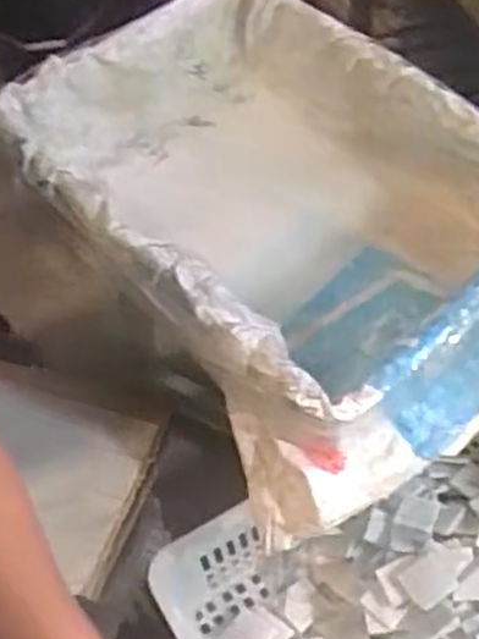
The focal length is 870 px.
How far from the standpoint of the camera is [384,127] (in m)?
1.041

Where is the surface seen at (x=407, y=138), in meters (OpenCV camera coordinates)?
(0.200, -0.214, 1.020)

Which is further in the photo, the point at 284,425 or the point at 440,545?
the point at 440,545

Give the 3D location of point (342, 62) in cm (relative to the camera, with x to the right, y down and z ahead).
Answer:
(12.3, -30.2, 102.8)

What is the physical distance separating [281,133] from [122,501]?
492 millimetres

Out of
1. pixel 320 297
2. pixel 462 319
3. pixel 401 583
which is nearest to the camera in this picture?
pixel 462 319

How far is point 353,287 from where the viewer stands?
1.009 metres

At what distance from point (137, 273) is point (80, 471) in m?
0.227

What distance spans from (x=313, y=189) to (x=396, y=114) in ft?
0.468

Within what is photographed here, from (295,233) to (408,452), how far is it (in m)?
0.337

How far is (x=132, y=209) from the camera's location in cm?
113.6

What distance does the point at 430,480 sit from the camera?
39.43 inches

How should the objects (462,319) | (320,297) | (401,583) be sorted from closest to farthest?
(462,319) → (401,583) → (320,297)

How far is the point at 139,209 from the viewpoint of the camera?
113.6 cm

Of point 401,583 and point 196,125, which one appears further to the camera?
point 196,125

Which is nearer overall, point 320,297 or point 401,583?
point 401,583

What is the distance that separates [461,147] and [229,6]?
35.2 centimetres

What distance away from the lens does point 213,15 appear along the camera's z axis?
111.1cm

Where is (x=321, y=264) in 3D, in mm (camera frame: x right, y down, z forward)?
(101, -66, 1046)

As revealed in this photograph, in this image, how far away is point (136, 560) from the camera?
1.046 m

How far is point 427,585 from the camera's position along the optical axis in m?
0.902

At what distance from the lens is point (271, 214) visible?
1.101m

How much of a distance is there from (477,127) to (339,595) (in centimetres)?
54.3
